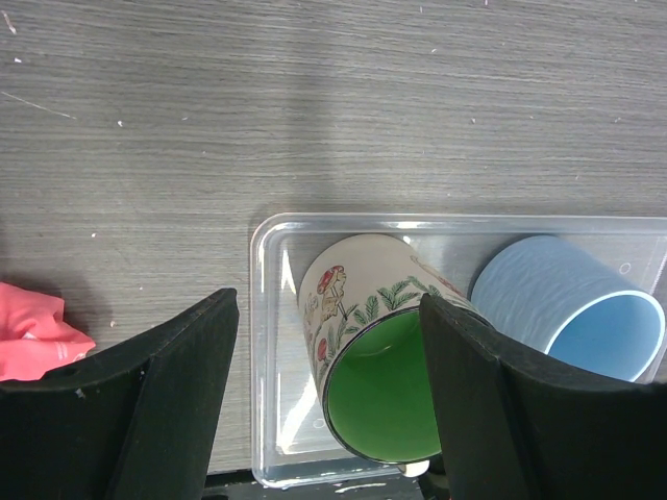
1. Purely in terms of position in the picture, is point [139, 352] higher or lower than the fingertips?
Lower
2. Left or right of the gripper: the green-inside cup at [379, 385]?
Right
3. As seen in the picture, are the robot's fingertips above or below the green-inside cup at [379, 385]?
Above
